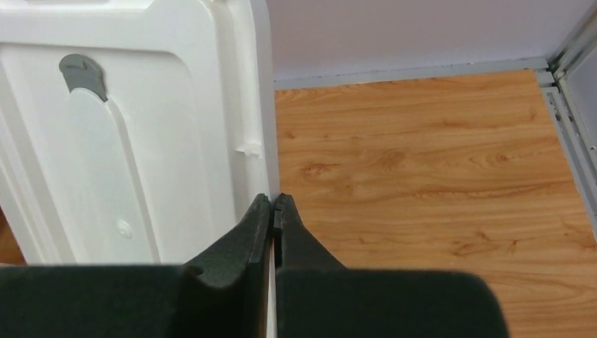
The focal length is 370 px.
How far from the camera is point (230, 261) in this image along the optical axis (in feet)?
0.261

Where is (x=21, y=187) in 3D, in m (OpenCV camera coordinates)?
(-0.177, 0.012, 0.229)

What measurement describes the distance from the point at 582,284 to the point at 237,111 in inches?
20.67

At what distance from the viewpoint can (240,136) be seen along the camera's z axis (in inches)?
5.66

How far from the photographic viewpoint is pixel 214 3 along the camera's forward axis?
0.123m

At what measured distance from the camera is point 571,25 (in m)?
0.546

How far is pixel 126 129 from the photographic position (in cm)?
17.5

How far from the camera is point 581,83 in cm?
58.1

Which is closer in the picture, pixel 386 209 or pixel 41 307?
pixel 41 307

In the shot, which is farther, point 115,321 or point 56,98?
point 56,98

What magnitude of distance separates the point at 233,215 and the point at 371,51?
485 millimetres

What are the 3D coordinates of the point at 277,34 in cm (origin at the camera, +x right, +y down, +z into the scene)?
(-3.2, -19.9, 53.4)

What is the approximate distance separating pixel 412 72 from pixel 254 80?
1.757 feet

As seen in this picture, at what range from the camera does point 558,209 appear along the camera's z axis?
1.650ft

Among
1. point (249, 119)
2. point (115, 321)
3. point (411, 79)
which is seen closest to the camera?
point (115, 321)

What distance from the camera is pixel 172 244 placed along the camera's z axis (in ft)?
0.661

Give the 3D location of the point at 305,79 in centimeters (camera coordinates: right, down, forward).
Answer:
(1.1, -15.3, 62.2)

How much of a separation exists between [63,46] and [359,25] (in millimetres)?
439

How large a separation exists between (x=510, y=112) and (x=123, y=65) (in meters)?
0.574

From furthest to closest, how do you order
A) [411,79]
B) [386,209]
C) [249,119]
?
[411,79], [386,209], [249,119]

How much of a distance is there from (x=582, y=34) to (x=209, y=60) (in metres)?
0.640

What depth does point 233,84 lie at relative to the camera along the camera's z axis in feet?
0.441

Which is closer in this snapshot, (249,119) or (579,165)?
(249,119)
